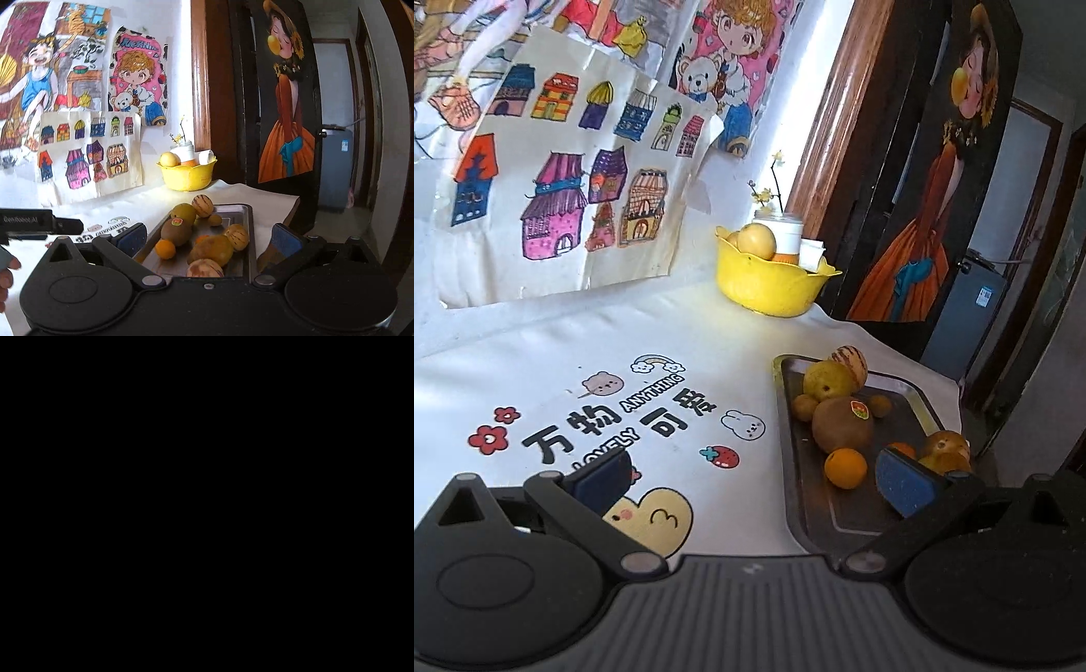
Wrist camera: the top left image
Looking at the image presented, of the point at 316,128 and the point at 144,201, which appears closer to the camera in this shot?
the point at 144,201

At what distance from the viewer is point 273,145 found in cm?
103.8

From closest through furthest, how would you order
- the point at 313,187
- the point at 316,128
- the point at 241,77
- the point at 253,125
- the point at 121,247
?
1. the point at 121,247
2. the point at 241,77
3. the point at 253,125
4. the point at 316,128
5. the point at 313,187

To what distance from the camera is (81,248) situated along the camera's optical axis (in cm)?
7.2

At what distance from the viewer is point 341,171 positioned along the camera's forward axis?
1.576m

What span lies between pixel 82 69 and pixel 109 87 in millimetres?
118

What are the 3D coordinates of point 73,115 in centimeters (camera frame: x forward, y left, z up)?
(42.3, 38.0, 17.6)

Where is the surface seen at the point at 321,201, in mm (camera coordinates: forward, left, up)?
(1719, -1145, -243)

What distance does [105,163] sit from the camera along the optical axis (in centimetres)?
54.2

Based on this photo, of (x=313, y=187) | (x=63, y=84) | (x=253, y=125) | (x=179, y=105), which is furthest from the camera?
(x=313, y=187)

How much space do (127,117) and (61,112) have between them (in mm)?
236

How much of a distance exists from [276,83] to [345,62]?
1.683 m

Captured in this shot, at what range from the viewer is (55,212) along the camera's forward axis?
41.7 centimetres

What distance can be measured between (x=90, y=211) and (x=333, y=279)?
0.599 m

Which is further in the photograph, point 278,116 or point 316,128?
point 316,128

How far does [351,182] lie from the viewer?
1.777 metres

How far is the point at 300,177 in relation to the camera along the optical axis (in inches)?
48.90

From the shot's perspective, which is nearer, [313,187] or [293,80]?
[293,80]

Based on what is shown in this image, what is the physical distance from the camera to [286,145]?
1096mm

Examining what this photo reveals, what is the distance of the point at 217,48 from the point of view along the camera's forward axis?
706 millimetres

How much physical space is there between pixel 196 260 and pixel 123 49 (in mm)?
681

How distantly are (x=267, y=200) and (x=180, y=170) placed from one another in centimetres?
28.5

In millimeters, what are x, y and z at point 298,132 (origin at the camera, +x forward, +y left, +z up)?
(1140, -580, 300)
